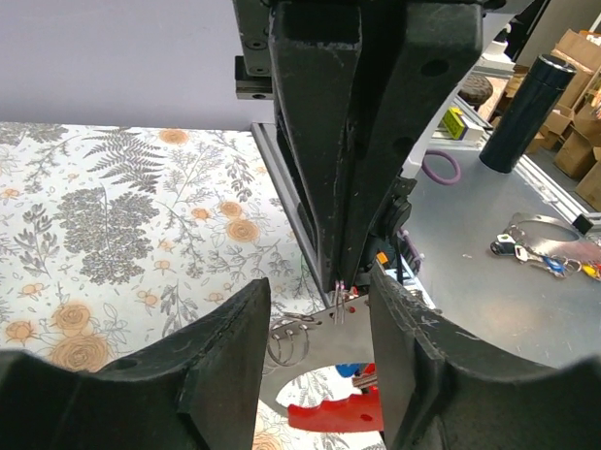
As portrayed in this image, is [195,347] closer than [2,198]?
Yes

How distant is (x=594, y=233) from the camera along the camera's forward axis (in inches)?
26.99

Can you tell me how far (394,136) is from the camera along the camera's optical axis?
130 mm

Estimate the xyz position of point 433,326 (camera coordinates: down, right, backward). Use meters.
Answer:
(0.023, 0.031, -0.094)

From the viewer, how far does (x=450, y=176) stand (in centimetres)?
72.7

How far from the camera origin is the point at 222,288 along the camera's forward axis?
0.443 metres

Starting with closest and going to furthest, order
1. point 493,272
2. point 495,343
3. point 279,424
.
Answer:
point 279,424
point 495,343
point 493,272

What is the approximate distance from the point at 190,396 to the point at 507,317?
0.522 m

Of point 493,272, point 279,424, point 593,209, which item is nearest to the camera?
point 279,424

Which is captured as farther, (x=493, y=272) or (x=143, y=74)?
(x=143, y=74)

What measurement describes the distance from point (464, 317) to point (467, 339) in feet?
1.430

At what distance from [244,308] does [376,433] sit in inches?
12.26

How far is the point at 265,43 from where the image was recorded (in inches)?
5.18

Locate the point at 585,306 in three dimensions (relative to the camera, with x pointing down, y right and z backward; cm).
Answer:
(11.2, 39.1, -54.4)

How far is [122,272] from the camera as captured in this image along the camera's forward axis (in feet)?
1.418

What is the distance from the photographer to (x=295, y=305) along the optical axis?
44.7cm

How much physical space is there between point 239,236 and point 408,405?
441 mm

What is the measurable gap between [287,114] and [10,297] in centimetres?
38.2

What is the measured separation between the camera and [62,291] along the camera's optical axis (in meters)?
0.401

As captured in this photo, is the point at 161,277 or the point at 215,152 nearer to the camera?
the point at 161,277

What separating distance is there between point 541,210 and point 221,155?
553 mm

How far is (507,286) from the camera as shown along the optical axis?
541mm

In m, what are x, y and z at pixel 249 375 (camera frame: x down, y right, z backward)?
(0.038, -0.013, -0.104)
